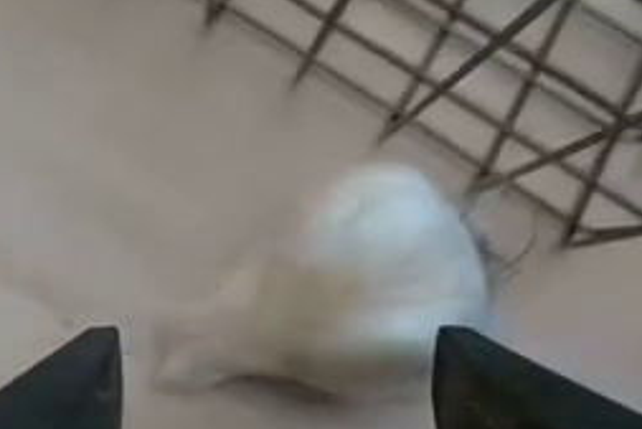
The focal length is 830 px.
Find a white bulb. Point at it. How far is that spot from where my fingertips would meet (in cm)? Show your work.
Where the fingertips would meet: at (300, 368), depth: about 10.9 cm
White bulb: at (353, 288), depth: about 17.2 cm
Ahead = object depth - fingertip depth = 17.2 - 10.9 = 6.3 cm
Right of the fingertips: about 1.7 cm
Down from the fingertips: about -0.6 cm
Distance = sqrt(ahead^2 + right^2 + down^2) = sqrt(6.3^2 + 1.7^2 + (-0.6)^2) = 6.6 cm
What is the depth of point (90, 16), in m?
0.19
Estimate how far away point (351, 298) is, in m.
0.17
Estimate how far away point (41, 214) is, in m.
0.18
